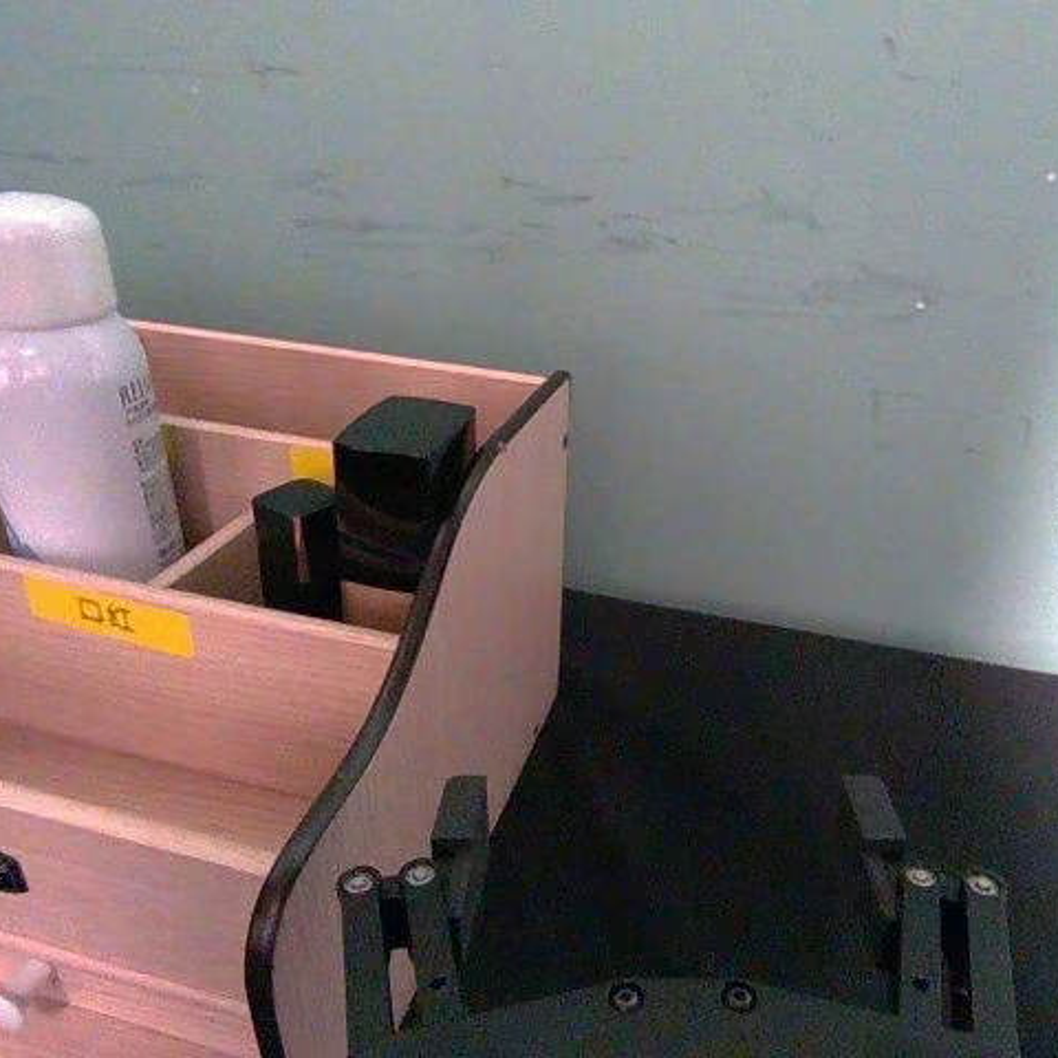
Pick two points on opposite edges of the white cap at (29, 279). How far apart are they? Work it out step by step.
Physical span ~ 3.3 cm
Endpoints: (10, 193), (40, 327)
Apparent span = sqrt((40 - 10)**2 + (327 - 193)**2) = 137 px
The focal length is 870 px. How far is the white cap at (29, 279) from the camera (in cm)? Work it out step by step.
Depth = focal length * physical span / apparent span = 870 * 3.3 / 137 = 21.0 cm
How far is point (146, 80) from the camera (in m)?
0.372
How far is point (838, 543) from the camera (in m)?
0.404
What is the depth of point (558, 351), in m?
0.390
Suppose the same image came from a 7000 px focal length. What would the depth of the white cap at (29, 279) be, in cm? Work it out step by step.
Depth = focal length * physical span / apparent span = 7000 * 3.3 / 137 = 168.6 cm
